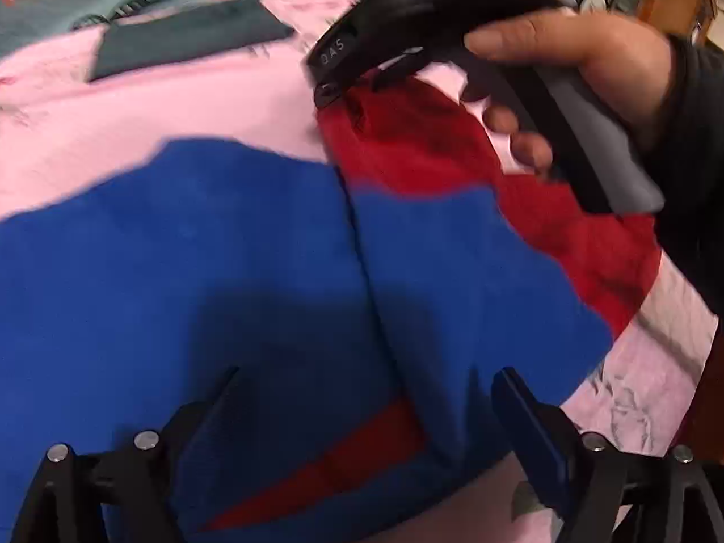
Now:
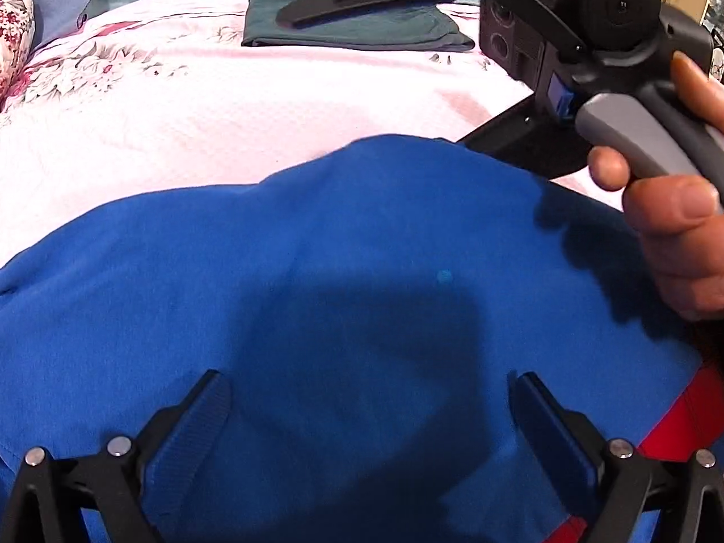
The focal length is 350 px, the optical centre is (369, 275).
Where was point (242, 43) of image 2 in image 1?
[90, 80]
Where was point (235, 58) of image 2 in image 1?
[82, 96]
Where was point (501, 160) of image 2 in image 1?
moved
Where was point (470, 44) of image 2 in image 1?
[290, 31]
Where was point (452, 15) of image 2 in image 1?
[287, 8]
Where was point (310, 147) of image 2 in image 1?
[125, 160]
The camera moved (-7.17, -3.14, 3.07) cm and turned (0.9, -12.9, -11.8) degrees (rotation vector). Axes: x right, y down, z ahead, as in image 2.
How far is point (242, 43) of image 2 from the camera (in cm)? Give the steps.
In image 1: (90, 80)
Lens distortion: too large to triangulate
Depth by eye ≈ 27.5 cm
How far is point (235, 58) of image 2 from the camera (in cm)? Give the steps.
In image 1: (82, 96)
Lens distortion: too large to triangulate
Depth by eye ≈ 26.9 cm
